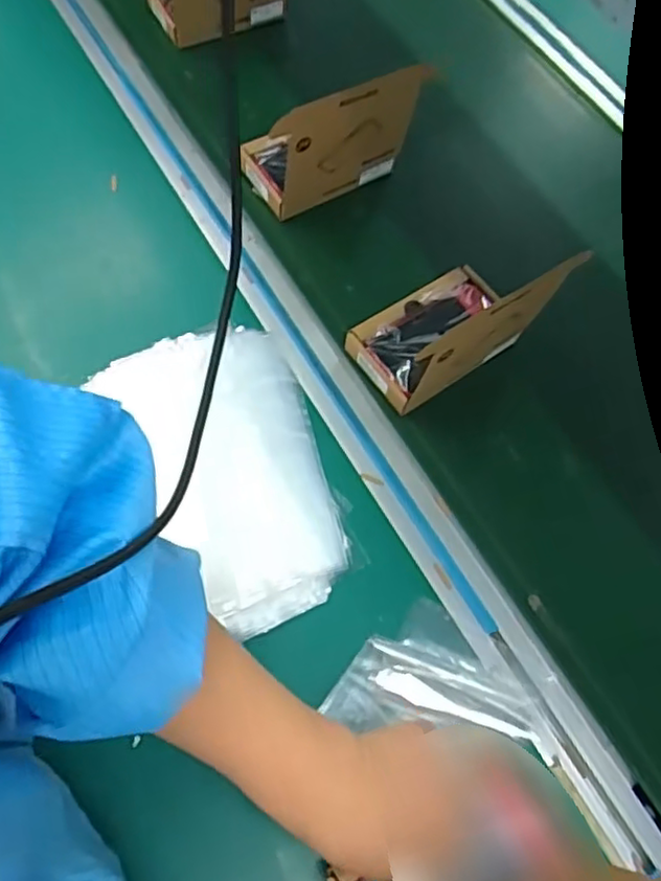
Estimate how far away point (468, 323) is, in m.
0.489
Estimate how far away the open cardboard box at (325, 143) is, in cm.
59.8
